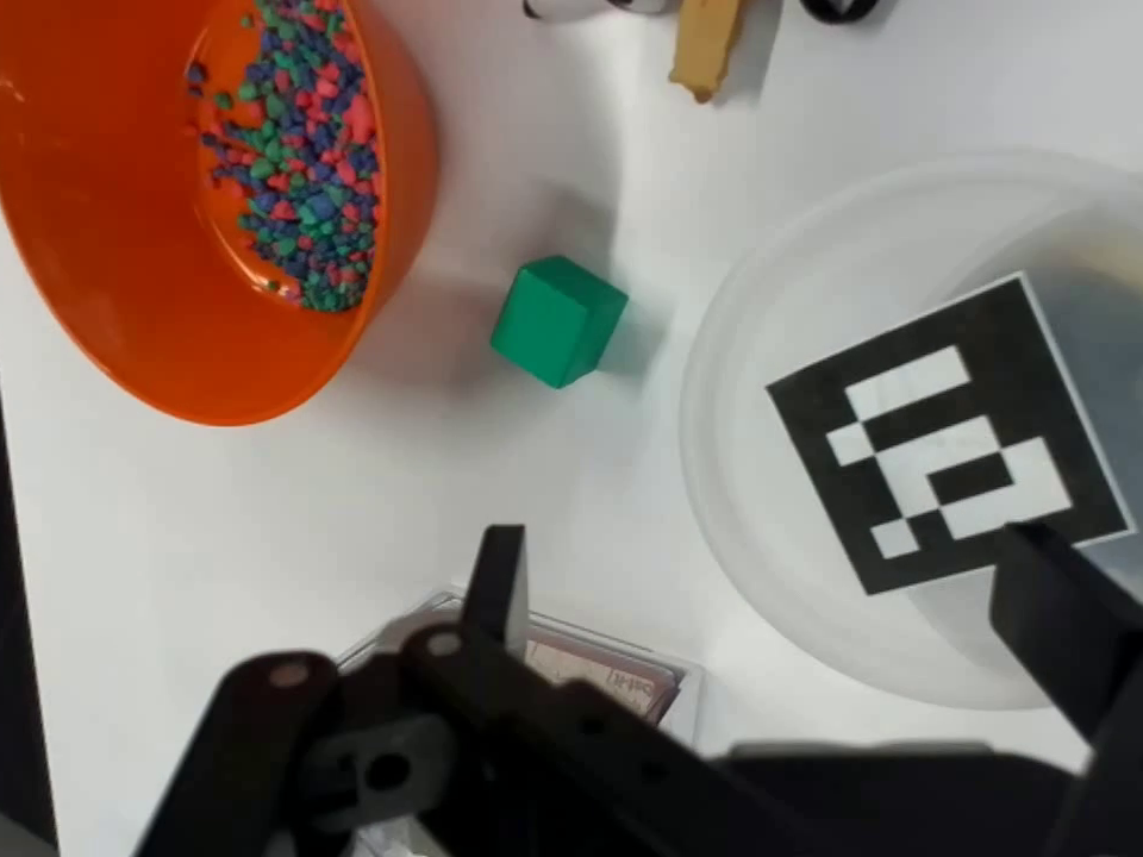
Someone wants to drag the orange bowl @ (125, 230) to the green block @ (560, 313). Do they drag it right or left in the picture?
right
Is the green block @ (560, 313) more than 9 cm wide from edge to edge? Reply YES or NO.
NO
